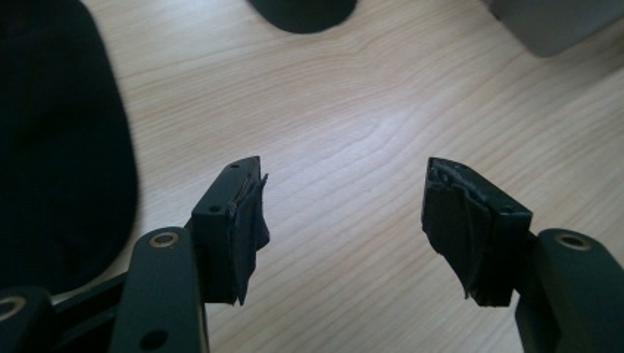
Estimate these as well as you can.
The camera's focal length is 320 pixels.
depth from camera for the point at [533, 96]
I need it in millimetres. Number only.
211
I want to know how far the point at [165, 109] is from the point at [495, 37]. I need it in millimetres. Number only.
224
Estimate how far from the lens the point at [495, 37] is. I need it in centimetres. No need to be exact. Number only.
23
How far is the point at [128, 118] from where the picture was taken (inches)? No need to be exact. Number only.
6
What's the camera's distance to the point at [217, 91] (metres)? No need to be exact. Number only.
0.17
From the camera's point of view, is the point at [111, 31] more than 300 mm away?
no
